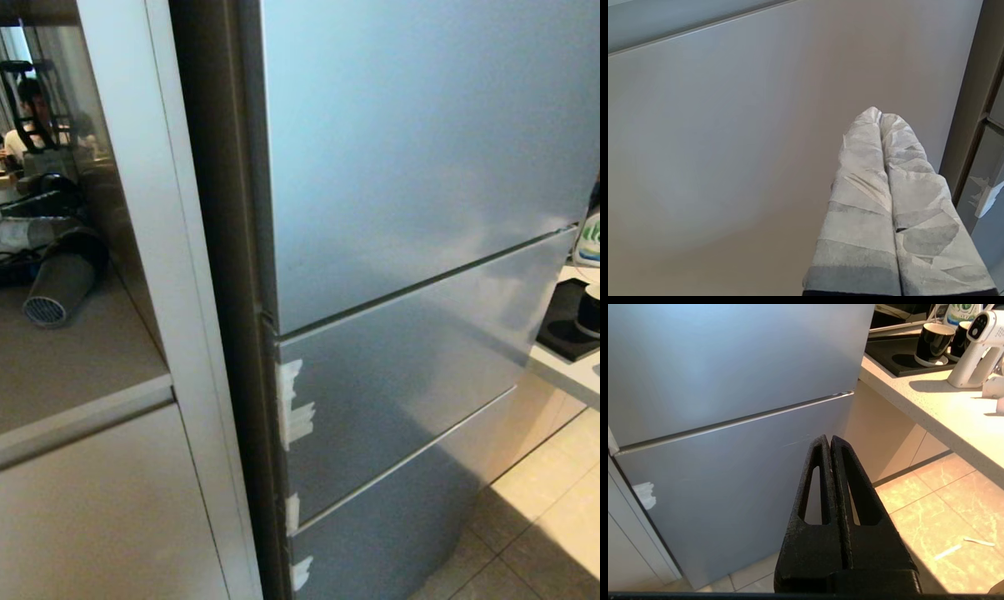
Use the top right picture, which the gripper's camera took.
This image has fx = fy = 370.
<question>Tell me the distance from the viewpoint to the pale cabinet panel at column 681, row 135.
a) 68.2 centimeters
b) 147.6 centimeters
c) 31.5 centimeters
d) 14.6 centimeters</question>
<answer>c</answer>
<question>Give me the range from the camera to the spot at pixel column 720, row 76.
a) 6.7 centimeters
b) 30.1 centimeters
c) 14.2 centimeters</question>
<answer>b</answer>
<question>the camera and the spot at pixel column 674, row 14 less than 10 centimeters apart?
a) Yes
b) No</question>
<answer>b</answer>
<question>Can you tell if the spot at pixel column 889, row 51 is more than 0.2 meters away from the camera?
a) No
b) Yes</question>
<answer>b</answer>
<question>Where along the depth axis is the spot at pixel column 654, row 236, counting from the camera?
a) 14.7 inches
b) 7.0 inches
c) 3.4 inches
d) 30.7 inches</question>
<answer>a</answer>
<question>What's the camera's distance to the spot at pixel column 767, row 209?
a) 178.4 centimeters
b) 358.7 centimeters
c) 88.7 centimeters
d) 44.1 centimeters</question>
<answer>d</answer>
